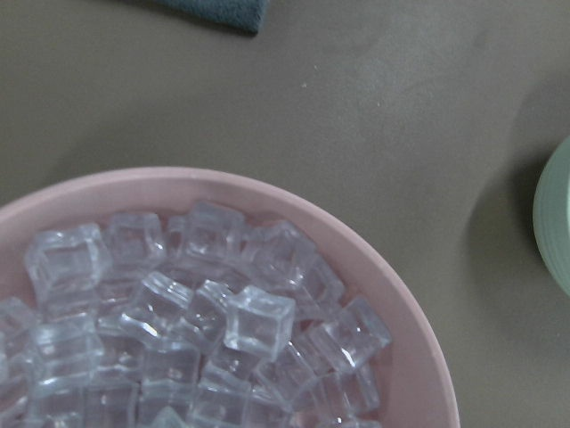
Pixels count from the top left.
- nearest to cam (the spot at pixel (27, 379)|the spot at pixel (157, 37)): The spot at pixel (27, 379)
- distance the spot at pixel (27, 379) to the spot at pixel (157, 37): 18.5 centimeters
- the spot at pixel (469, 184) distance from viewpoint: 25.6 centimeters
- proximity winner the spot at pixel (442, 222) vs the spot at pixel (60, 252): The spot at pixel (60, 252)
